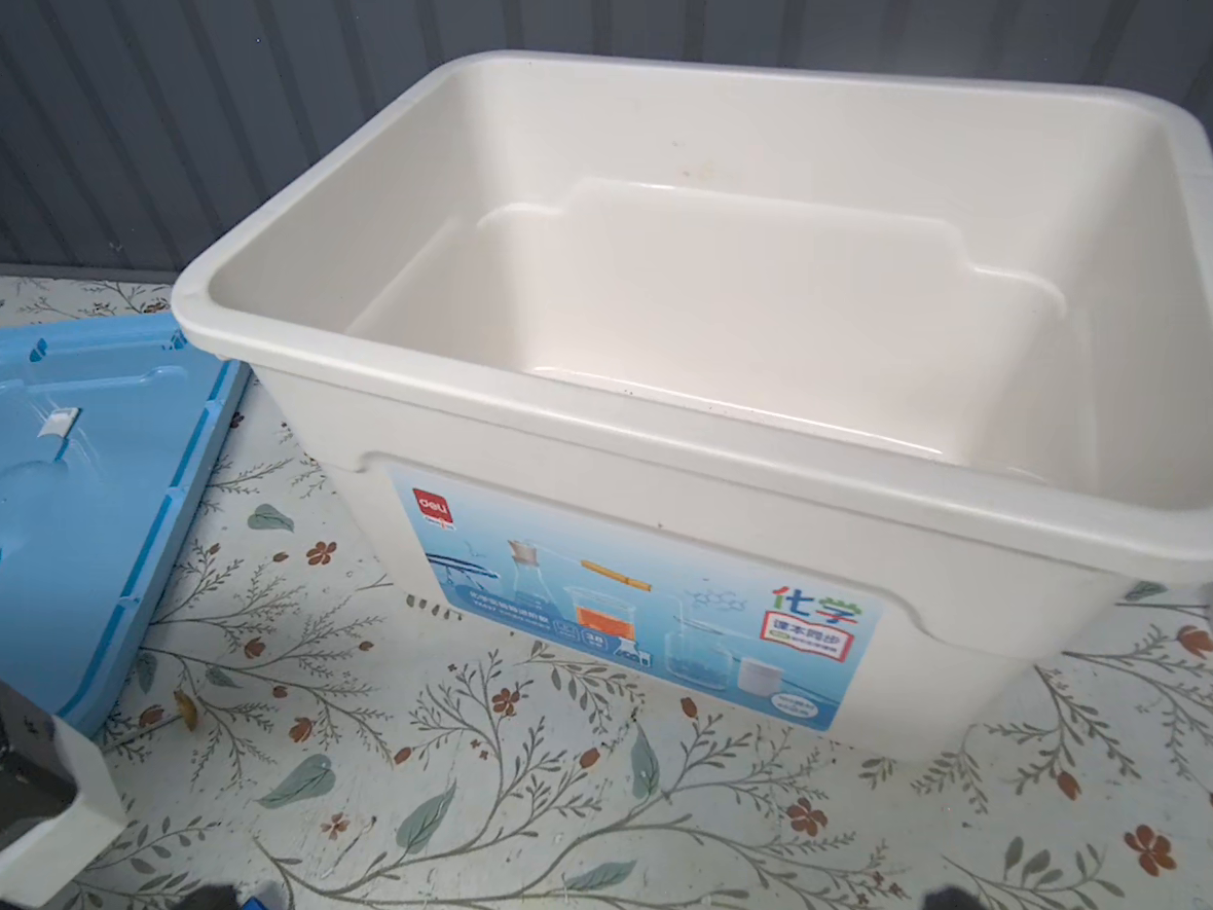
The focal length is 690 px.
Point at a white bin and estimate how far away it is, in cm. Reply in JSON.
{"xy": [783, 378], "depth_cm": 40.1}
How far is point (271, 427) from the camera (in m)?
0.457
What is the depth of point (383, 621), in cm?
35.8
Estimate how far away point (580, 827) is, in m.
0.287
